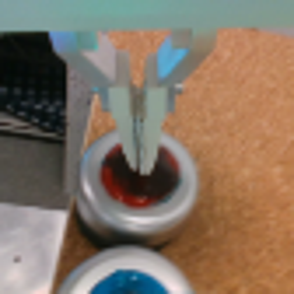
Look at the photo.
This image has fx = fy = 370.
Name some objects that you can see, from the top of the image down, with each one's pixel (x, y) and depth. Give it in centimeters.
black keyboard: [33, 89]; 176.5 cm
silver metal container: [110, 218]; 18.4 cm
silver metal container: [117, 271]; 16.3 cm

